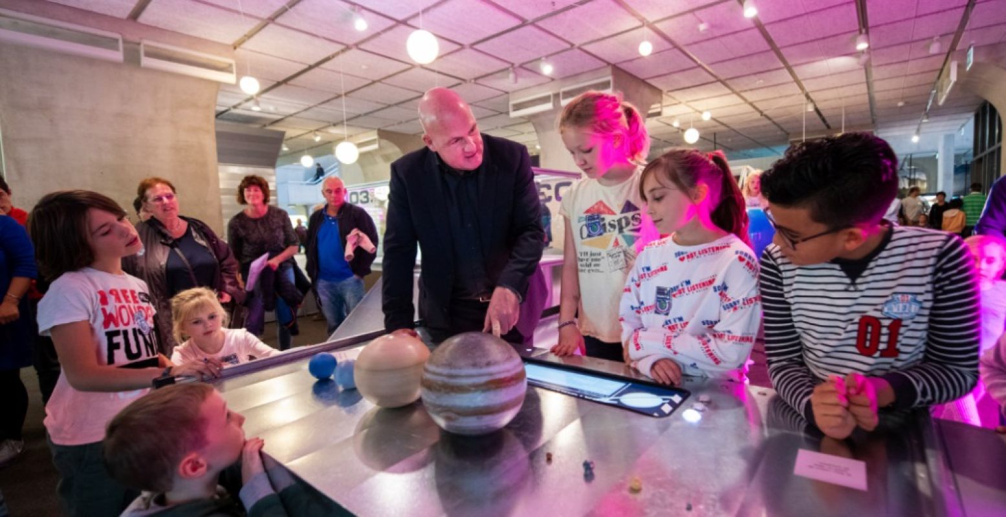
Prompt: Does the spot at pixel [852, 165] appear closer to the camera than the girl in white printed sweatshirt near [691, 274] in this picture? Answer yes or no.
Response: Yes

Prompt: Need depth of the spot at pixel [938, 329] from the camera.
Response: ~108.7 centimeters

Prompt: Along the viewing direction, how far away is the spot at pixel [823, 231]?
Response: ~107.7 centimeters

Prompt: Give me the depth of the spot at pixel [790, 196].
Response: ~108.6 centimeters

